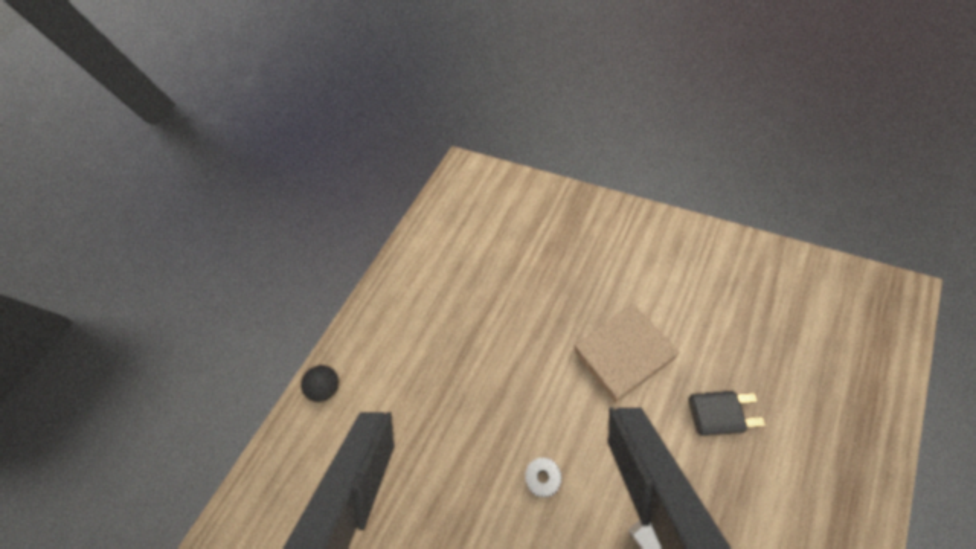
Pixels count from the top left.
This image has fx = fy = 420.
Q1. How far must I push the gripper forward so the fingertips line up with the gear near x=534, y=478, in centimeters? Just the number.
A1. 19.5

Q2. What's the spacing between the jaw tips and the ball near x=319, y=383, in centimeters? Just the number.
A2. 36.1

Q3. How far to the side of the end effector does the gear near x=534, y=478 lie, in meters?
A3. right by 0.037

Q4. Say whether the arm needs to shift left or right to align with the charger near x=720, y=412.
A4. right

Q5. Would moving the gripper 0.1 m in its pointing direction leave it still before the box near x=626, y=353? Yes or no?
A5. yes

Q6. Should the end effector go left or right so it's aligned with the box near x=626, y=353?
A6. right

